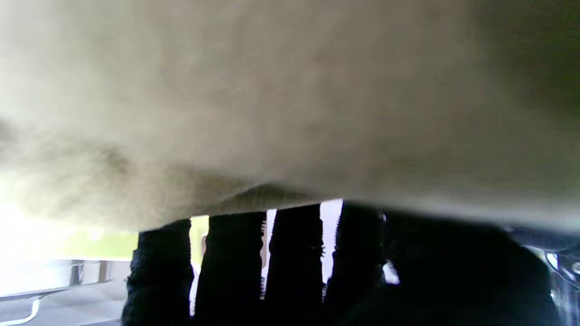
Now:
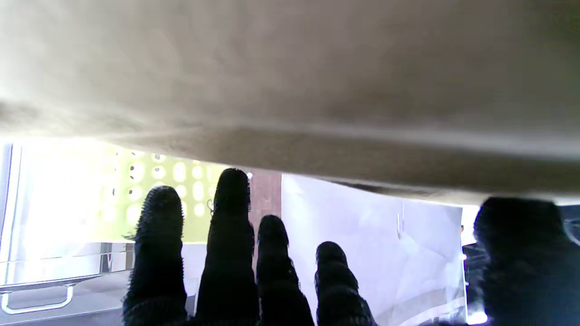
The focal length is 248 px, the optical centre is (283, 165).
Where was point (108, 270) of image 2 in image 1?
[79, 283]
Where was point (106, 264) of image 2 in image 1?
[77, 277]
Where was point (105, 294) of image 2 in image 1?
[74, 308]
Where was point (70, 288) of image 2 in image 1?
[36, 301]
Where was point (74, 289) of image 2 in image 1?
[41, 302]
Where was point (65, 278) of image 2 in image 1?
[33, 291]
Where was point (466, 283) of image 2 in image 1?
hidden
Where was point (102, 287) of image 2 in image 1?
[71, 301]
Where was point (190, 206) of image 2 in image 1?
hidden
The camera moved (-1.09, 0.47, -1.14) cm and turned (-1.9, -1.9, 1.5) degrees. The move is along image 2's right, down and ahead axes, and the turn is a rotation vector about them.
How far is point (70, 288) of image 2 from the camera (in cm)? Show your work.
Match in image 1: (36, 301)
Lens distortion: too large to triangulate
Estimated depth: about 39.9 cm
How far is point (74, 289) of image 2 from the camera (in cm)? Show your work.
Match in image 1: (41, 302)
Lens distortion: too large to triangulate
Estimated depth: about 40.1 cm
